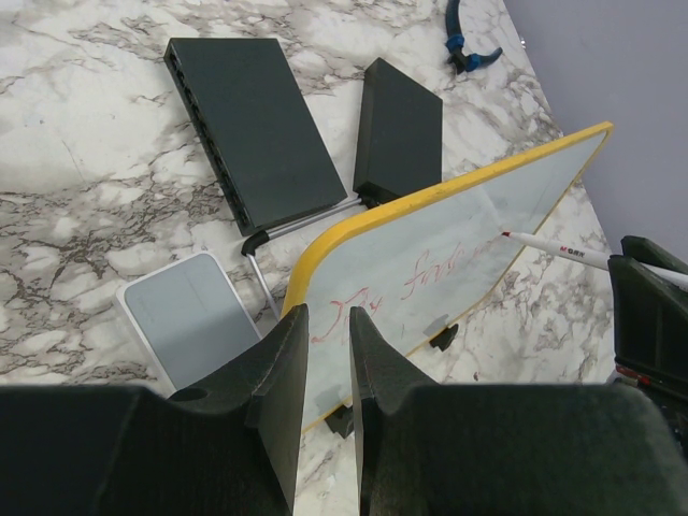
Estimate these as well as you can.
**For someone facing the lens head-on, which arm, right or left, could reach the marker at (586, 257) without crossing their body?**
left

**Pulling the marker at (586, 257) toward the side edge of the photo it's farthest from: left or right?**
left

